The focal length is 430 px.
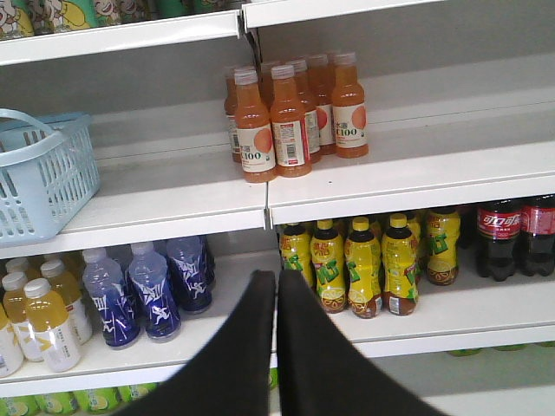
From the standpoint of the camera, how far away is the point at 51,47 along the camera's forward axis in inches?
22.83

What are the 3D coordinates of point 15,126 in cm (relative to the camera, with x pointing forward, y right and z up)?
(84.0, -50.5, 13.2)

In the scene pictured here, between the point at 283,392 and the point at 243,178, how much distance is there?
73.1 cm

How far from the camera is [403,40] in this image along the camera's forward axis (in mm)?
925

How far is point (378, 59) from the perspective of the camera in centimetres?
94.2

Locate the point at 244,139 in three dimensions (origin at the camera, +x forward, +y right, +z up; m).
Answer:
(0.768, -0.056, 0.100)

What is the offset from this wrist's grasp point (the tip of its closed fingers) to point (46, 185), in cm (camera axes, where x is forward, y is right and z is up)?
(54.6, -35.3, 4.4)

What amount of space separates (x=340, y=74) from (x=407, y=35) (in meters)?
0.223

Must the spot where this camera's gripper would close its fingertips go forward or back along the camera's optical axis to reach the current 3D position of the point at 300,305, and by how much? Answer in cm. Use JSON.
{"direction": "back", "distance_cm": 2.6}

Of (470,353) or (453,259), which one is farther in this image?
(470,353)

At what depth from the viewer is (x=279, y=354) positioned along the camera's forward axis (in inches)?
4.05

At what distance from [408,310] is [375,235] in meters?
0.166

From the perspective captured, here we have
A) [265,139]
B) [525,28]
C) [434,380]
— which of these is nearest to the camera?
[265,139]

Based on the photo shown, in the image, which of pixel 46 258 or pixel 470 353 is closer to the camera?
pixel 46 258

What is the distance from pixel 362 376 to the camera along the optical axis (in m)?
0.069

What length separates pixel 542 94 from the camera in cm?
95.9

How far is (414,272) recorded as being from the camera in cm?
82.6

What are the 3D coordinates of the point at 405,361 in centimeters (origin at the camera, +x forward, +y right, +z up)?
(106.0, 31.7, -41.0)

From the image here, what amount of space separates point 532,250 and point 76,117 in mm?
941

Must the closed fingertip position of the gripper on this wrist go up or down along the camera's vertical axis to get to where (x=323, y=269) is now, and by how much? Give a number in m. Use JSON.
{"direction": "down", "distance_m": 0.117}

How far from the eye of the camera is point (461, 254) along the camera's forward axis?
3.275 ft

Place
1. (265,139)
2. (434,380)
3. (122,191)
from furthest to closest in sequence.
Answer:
(434,380) → (122,191) → (265,139)

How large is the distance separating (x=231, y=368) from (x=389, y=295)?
0.821 meters

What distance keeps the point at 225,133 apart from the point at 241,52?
18.5 centimetres

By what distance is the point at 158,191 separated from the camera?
32.50 inches

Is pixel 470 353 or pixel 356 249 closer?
pixel 356 249

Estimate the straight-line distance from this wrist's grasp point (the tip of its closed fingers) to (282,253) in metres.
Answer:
0.780
